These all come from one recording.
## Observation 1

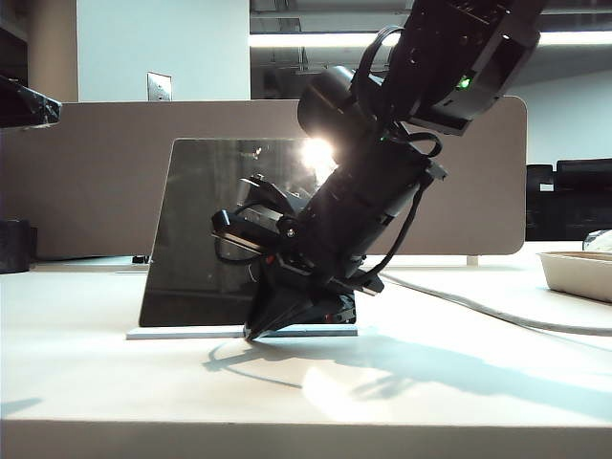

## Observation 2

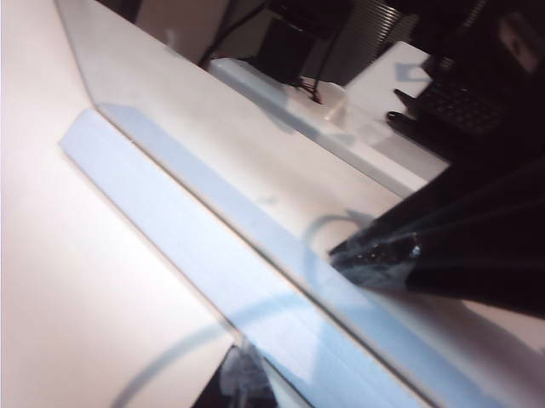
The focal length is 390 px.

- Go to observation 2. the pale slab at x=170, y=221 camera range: 117 millimeters
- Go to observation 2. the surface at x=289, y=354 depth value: 96 millimeters
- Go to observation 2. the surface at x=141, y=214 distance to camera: 120 millimeters
